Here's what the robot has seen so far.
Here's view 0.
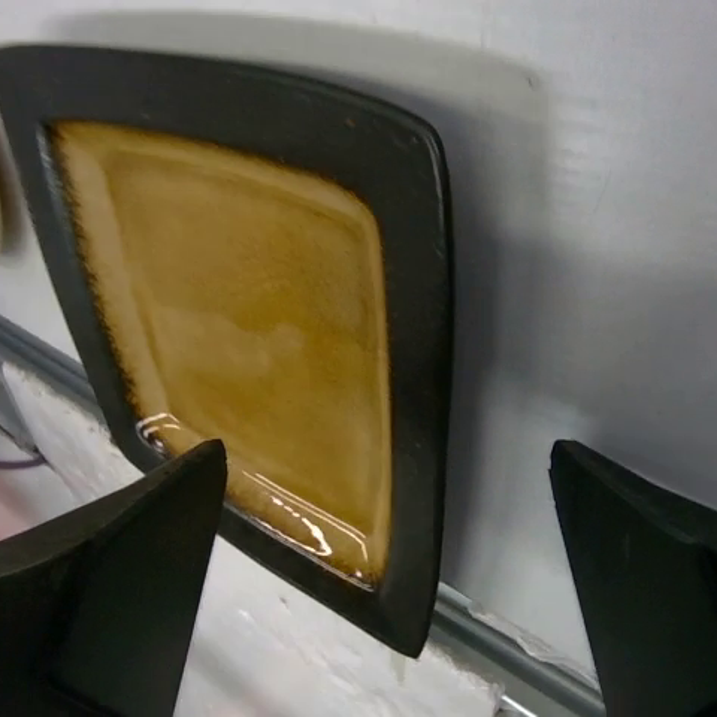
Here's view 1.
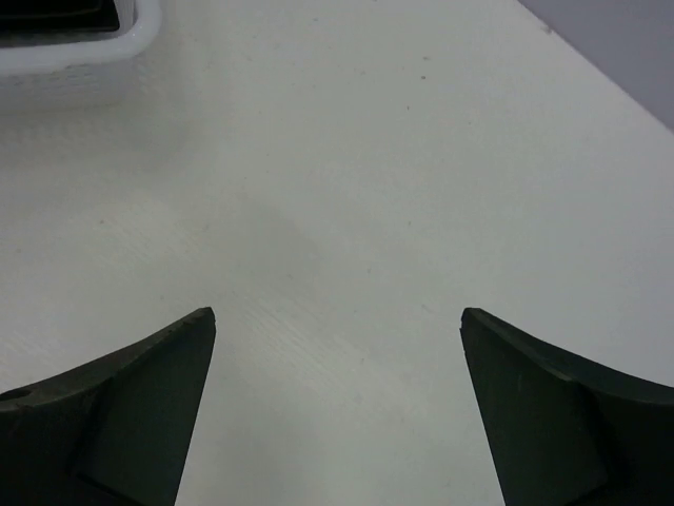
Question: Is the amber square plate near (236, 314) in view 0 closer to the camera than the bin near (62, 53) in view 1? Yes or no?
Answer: Yes

